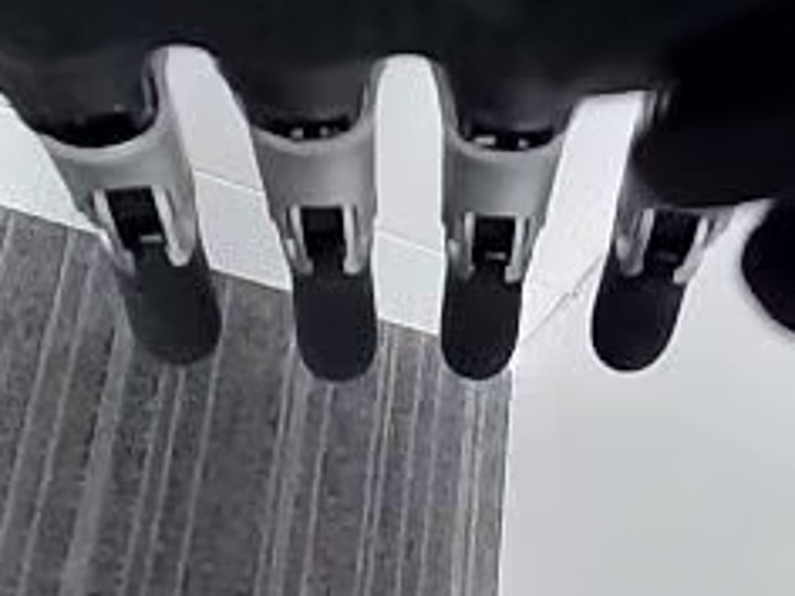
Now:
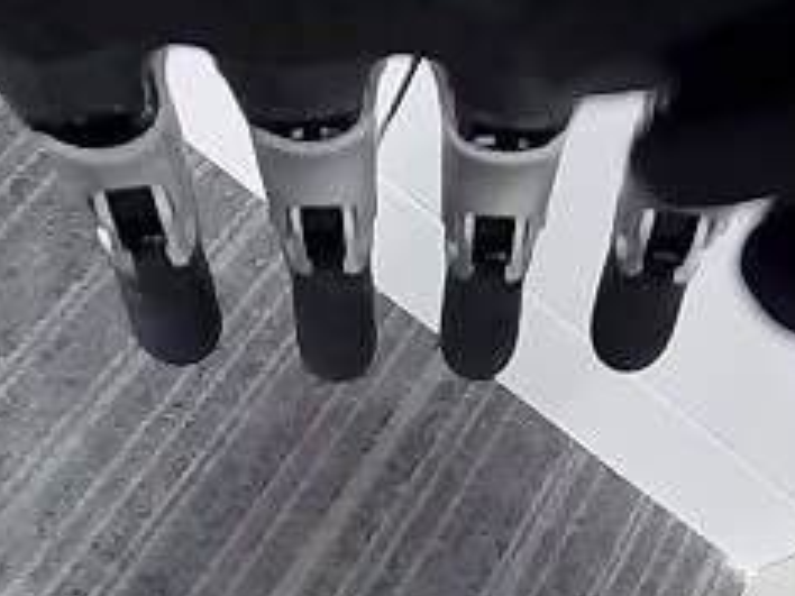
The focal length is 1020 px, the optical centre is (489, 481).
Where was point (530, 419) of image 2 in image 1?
[262, 300]
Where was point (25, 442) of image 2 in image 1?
out of view
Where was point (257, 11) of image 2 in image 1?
on the gripper
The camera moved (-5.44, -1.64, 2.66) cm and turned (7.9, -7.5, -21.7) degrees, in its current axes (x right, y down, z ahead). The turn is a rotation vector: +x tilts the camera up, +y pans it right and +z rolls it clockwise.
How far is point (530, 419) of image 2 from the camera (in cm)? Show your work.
In image 1: (262, 300)
Lens distortion: small
With the camera's turn undone = (262, 300) rotated by (-7.9, 7.5, 21.7) degrees = (453, 397)
Parallax in x = 453 - 530 = -77 px
Pixels from centre = 453 - 489 = -36 px
Depth = (focal length * move right - pixels from centre * move ahead) / parallax = (1020 * (-5.44) - (-36) * 2.66) / (-77) = (-5548.8 - (-95.76)) / (-77) = -5453.04 / (-77) = 70.8 cm
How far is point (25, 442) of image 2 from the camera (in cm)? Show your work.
In image 1: out of view, so can't triangulate
Depth: about 57.5 cm
